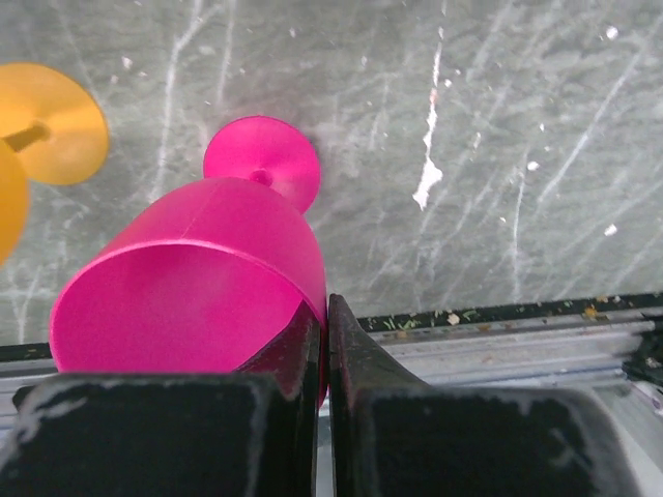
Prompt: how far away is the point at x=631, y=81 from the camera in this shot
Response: 0.281 m.

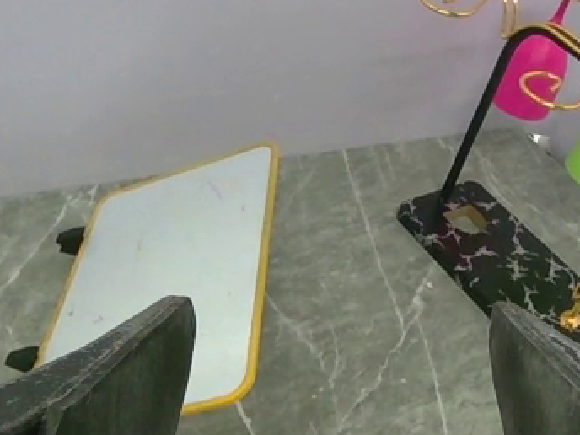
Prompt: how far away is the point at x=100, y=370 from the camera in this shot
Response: 0.105 m.

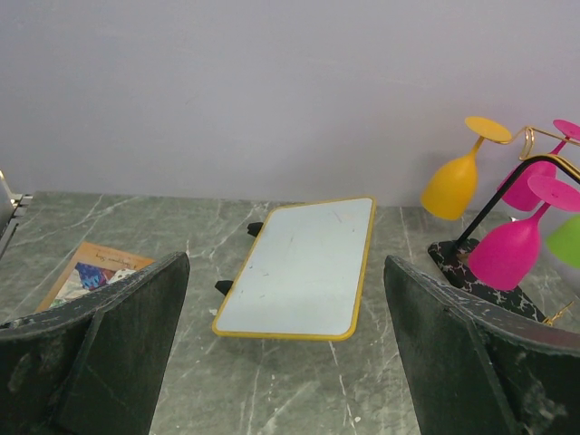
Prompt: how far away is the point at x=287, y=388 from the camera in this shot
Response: 0.493 m.

